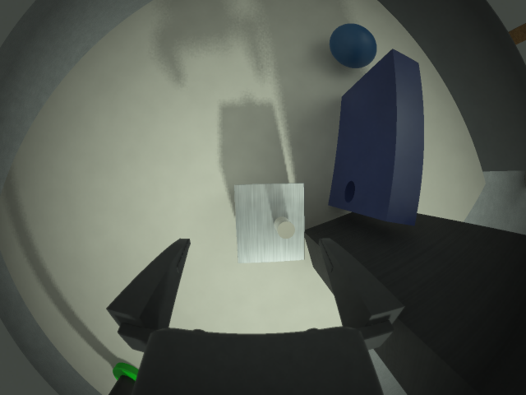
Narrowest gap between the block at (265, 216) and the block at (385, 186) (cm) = 5
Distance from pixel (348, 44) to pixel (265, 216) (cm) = 23
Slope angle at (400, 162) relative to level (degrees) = 0
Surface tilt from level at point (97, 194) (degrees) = 0
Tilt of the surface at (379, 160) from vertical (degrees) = 0
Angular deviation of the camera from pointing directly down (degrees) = 4
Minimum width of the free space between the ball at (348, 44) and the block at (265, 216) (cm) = 18
